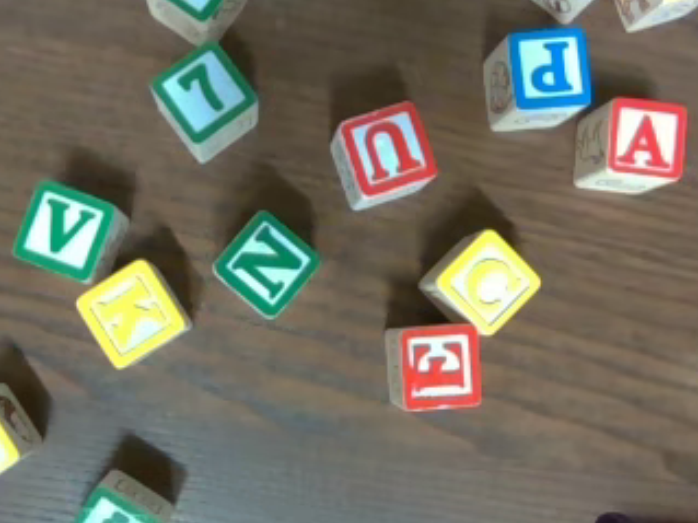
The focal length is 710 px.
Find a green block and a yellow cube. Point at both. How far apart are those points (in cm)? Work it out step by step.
Green block: at (268, 261), depth ≈ 26.0 cm
Yellow cube: at (132, 314), depth ≈ 25.8 cm
Offset across the image ≈ 5.3 cm
Depth offset = 26.0 − 25.8 = 0.2 cm
Straight-line distance = √(offset across the image² + depth offset²) = √(5.3² + 0.2²) = 5.3 cm
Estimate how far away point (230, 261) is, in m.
0.260
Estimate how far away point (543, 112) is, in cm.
27.2
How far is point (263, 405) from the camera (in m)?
0.289
